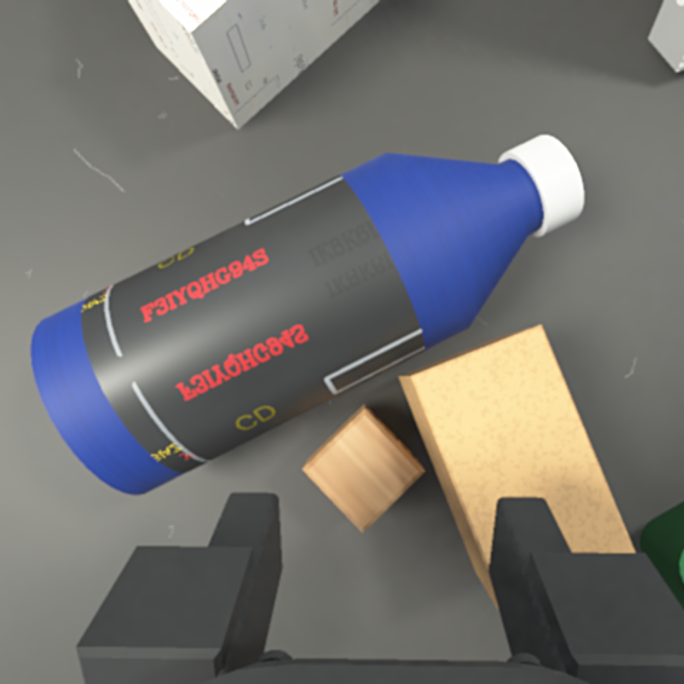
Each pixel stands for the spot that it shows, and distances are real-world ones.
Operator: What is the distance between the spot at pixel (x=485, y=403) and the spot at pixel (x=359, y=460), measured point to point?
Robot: around 4.6 cm
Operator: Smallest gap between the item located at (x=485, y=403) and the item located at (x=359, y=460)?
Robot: around 0.5 cm
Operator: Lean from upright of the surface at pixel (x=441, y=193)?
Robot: around 59°
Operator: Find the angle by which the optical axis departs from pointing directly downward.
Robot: around 4°
